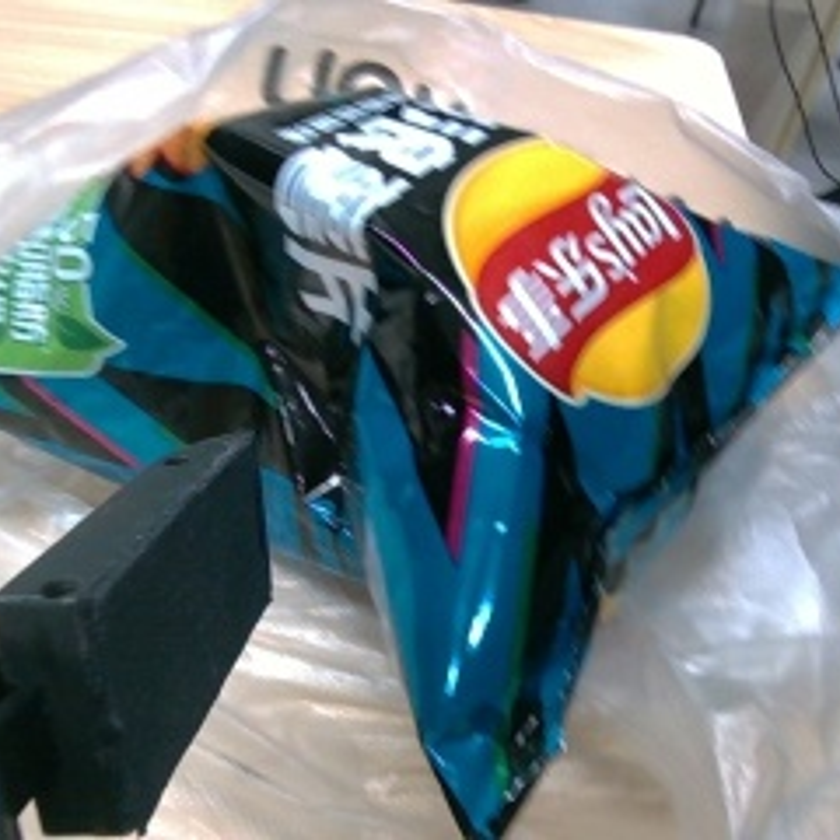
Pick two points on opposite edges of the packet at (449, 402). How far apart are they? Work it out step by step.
True size ~ 12.8 cm
Endpoints: (130, 172), (638, 538)
Size in the image = sqrt((638 - 130)**2 + (538 - 172)**2) = 626 px
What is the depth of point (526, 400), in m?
0.121
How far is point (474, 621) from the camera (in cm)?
11.2
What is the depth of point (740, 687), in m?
0.186
